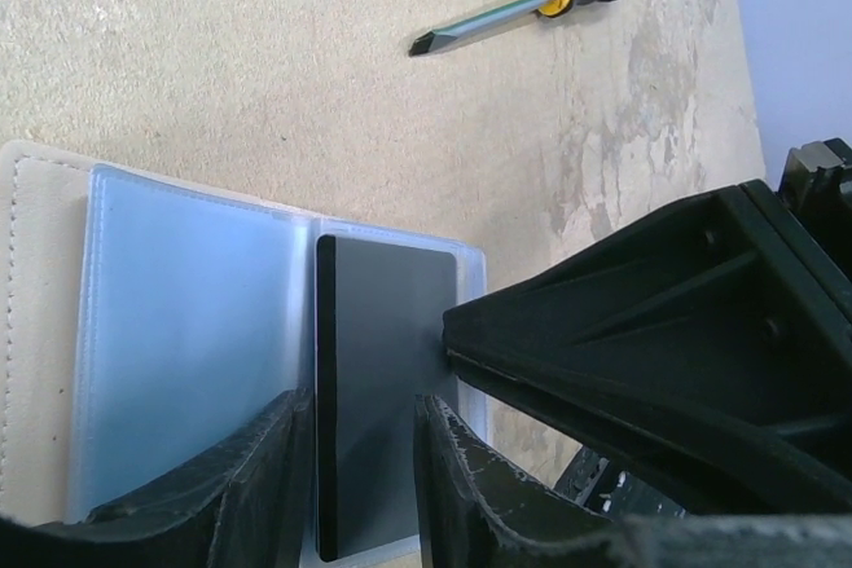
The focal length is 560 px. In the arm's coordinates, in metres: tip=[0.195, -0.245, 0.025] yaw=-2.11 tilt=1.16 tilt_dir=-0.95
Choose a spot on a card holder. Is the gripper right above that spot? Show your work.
Card holder: at (29, 322)
Where the gripper would land: (346, 405)
Gap right in the picture ≈ -0.075 m
Gap up in the picture ≈ 0.016 m
Picture right, in the arm's axes = (cos(yaw), sin(yaw)) = (cos(-2.11), sin(-2.11)) = (-0.513, -0.858)
Picture up, in the arm's axes = (-sin(yaw), cos(yaw)) = (0.858, -0.513)
Move = gap right × picture right + gap up × picture up = -0.075 × (-0.513, -0.858) + 0.016 × (0.858, -0.513) = (0.052, 0.056) m
Goal = tip + move = (0.195, -0.245) + (0.052, 0.056) = (0.247, -0.189) m
Length of the move = √(0.052² + 0.056²) = 0.076 m
Lined up (within 0.02 m)? 0.076 ≥ 0.02, so no
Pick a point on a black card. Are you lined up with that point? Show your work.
Black card: at (385, 335)
Where the gripper would land: (346, 405)
Gap right in the picture ≈ 0.014 m
Gap up in the picture ≈ 0.020 m
Picture right, in the arm's axes = (cos(yaw), sin(yaw)) = (cos(-2.11), sin(-2.11)) = (-0.513, -0.858)
Picture up, in the arm's axes = (-sin(yaw), cos(yaw)) = (0.858, -0.513)
Move = gap right × picture right + gap up × picture up = 0.014 × (-0.513, -0.858) + 0.020 × (0.858, -0.513) = (0.010, -0.022) m
Goal = tip + move = (0.195, -0.245) + (0.010, -0.022) = (0.205, -0.267) m
Length of the move = √(0.010² + (-0.022)²) = 0.024 m
Lined up (within 0.02 m)? 0.024 ≥ 0.02, so no
